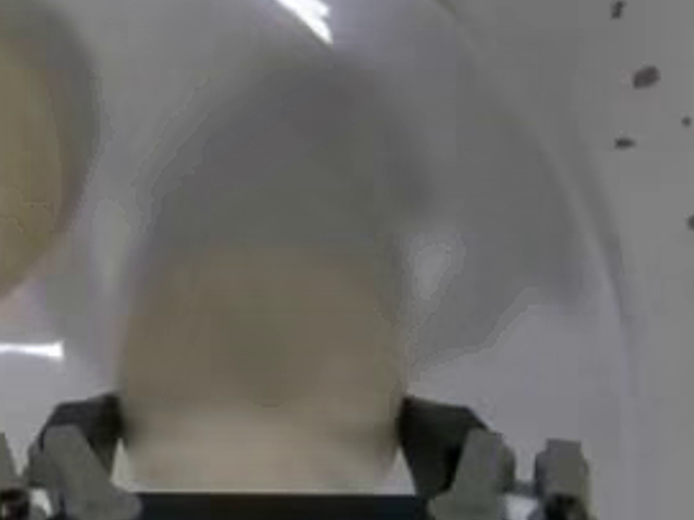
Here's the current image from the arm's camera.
Query: Camera-to-plate at [416, 24] range (inches)? Format: JSON
Result: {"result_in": 9.3}
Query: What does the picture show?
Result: A blurry close-up of a gripper with dark pads around a pale beige, rounded object over a shiny whitish dish, with another beige round object at the left edge.
Query: From the surface at [119, 101], how far is the plate at [416, 24] (inches)? Format: JSON
Result: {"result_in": 3.4}
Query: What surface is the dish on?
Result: A pale surface with dark specks
Query: Where along the depth axis is the surface at [221, 277], counting from the camera (inches)? Format: JSON
Result: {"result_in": 9.0}
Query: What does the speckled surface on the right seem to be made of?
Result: Possibly stone or laminate
